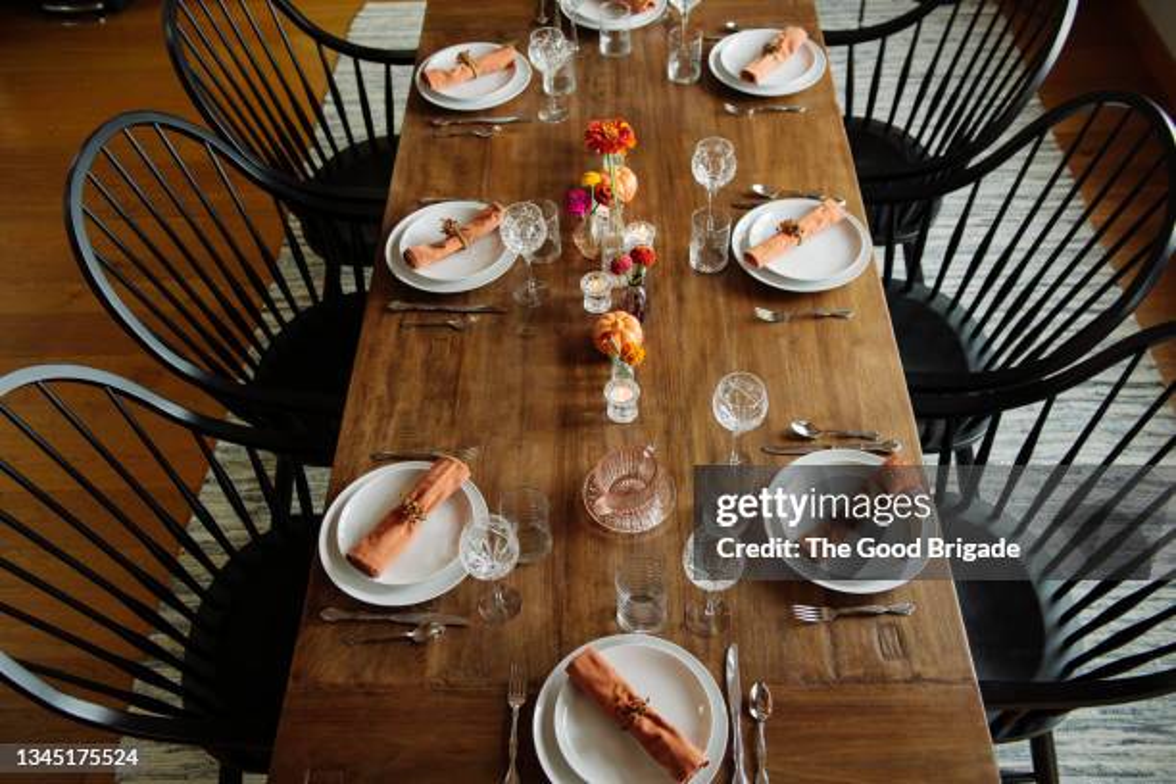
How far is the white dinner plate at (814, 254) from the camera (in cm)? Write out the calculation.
Edges: (730, 245), (873, 246)
Actual span: about 26.0 cm
Apparent span = sqrt((873 - 730)^2 + (246 - 245)^2) = 143 px
Focal length: about 960 px
Distance = focal length * actual span / apparent span = 960 * 26.0 / 143 = 174.5 cm
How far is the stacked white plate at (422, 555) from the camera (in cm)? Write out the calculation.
Edges: (323, 517), (486, 517)
Actual span: about 24.0 cm
Apparent span = 486 - 323 = 163 px
Distance = focal length * actual span / apparent span = 960 * 24.0 / 163 = 141.3 cm
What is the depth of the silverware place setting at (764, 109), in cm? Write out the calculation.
Edges: (722, 108), (806, 111)
Actual span: about 17.9 cm
Apparent span = sqrt((806 - 722)^2 + (111 - 108)^2) = 84 px
Distance = focal length * actual span / apparent span = 960 * 17.9 / 84 = 204.6 cm
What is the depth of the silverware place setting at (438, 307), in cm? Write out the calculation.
Edges: (386, 305), (504, 310)
Actual span: about 21.0 cm
Apparent span = sqrt((504 - 386)^2 + (310 - 305)^2) = 118 px
Distance = focal length * actual span / apparent span = 960 * 21.0 / 118 = 170.8 cm
